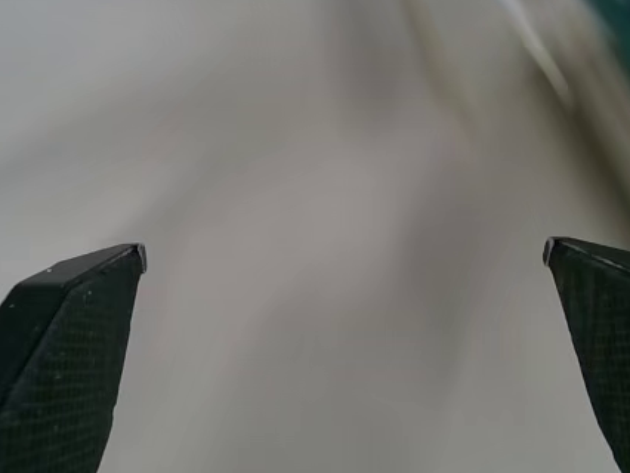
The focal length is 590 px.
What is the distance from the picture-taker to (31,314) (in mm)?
70

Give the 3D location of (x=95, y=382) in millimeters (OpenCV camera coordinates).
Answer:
(-30, 20, 81)

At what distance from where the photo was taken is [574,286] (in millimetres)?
94

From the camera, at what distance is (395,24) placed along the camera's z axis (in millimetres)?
263

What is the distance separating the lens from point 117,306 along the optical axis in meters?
0.09

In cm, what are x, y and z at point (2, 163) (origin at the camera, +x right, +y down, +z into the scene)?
(-8.4, -2.0, 15.7)

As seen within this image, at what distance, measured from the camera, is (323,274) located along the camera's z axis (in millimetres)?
173

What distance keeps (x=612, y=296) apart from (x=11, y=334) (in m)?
0.08

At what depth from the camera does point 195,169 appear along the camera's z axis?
0.588ft

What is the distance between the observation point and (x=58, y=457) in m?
0.07

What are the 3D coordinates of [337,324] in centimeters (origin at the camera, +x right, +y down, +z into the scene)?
(0.6, 2.4, 16.3)

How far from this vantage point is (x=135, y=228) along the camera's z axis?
0.514ft

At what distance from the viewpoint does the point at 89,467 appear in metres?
0.08
